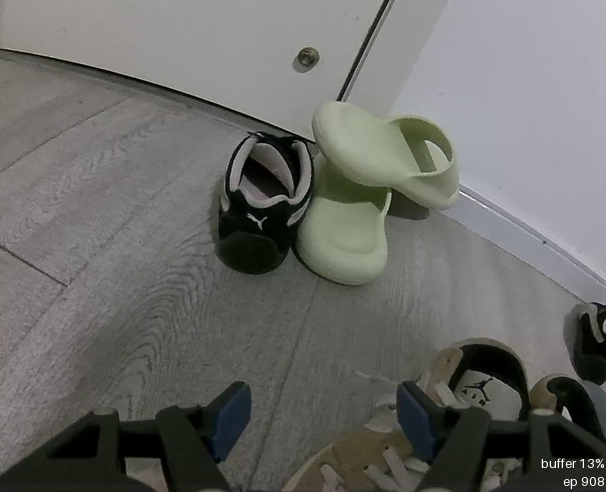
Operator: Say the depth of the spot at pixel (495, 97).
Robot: 51.7cm.
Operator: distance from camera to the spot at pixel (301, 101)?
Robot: 61.4cm.
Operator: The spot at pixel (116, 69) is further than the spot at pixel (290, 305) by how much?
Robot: 28.5cm.
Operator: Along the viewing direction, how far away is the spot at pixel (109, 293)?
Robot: 30.7cm.
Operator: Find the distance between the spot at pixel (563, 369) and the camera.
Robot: 45.1cm.
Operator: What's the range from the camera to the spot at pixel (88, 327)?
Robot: 27.4cm.
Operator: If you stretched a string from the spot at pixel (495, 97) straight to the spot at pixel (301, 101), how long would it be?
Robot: 30.7cm.
